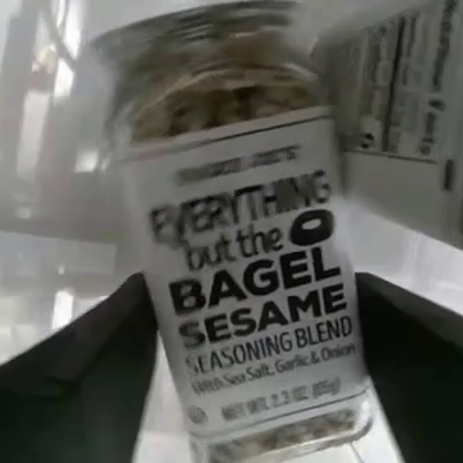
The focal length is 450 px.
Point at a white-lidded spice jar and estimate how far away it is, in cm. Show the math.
Position in the image: (220, 128)
Edge pixels: (142, 258), (343, 206)
Apparent span = √((343 − 142)² + (258 − 206)²) = 208 px
True span ≈ 4.0 cm
Distance from the camera = focal length × true span ÷ apparent span = 450 × 4.0 ÷ 208 = 8.7 cm
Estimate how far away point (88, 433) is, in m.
0.062
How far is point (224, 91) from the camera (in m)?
0.083
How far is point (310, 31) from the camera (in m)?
0.127
